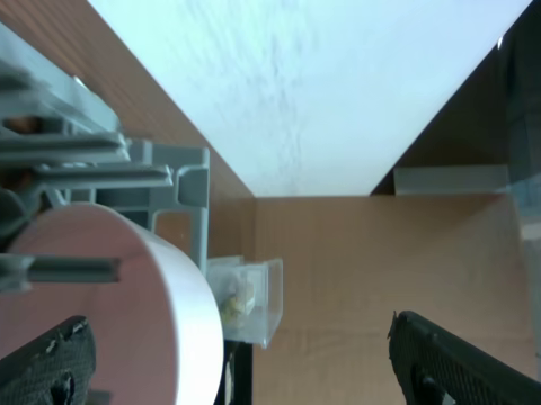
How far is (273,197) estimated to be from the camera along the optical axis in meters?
1.20

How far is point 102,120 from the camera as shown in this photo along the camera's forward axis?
25.0 centimetres

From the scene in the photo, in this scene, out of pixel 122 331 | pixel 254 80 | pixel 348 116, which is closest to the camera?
pixel 122 331

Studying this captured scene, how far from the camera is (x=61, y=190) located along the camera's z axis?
0.732 feet

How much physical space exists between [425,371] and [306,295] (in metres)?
1.08

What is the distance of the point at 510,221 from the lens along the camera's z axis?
3.597 ft

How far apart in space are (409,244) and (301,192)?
1.157 ft

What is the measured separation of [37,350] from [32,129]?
194 mm

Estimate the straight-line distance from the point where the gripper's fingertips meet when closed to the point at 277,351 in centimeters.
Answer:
109.6

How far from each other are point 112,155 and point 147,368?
8.8cm

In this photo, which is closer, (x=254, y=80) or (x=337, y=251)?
(x=254, y=80)

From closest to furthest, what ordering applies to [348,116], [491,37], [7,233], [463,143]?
[7,233] → [491,37] → [348,116] → [463,143]

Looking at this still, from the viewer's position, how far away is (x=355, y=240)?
45.01 inches

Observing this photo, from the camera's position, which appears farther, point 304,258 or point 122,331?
point 304,258

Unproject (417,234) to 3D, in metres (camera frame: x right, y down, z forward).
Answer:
(0.432, 0.095, 1.123)

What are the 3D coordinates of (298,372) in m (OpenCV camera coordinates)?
(0.080, 0.506, 1.093)

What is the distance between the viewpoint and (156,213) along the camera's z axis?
0.25 m

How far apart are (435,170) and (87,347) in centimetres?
122.9

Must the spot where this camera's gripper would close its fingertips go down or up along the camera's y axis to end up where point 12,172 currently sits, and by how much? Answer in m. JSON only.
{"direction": "up", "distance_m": 0.051}

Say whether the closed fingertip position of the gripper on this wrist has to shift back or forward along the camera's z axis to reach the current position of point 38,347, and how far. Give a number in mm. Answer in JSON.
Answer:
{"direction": "back", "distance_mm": 26}

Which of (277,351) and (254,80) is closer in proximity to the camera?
(254,80)

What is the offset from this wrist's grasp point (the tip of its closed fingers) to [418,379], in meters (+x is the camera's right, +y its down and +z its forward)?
(0.043, 0.007, -0.009)

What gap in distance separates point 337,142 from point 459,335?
749 mm

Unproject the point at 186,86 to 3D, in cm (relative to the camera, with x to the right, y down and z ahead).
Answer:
(-10.2, -14.1, 43.6)

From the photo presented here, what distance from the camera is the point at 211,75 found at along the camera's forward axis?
413 mm

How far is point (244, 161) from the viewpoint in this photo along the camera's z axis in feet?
2.56

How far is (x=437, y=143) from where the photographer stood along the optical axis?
1.10 metres
